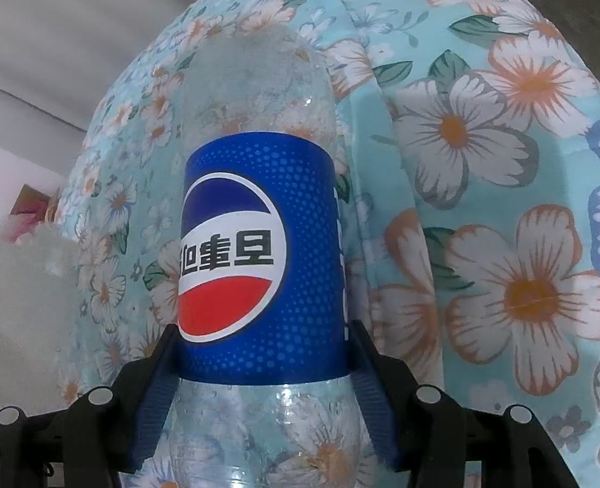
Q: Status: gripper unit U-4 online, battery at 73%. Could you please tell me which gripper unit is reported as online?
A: The gripper unit reported as online is U-4.
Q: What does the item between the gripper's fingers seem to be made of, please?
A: Clear plastic
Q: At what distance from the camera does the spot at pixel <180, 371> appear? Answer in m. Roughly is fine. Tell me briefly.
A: The depth is 0.10 metres.
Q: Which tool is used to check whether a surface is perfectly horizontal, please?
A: A spirit level
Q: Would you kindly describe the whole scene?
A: A clear bottle with a printed wraparound label lies on fabric covered in a flower pattern. Two dark gripper fingers reach in from the bottom of the view, one on either side of the bottle. Some pale, blurry surfaces are visible at the left.
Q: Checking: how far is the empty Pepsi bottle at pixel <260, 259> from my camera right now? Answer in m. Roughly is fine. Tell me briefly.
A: It's 0.10 metres away.
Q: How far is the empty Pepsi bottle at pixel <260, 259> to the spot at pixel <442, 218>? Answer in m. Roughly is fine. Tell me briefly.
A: The distance is about 0.08 metres.
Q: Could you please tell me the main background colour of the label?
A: The label's main background colour is blue.
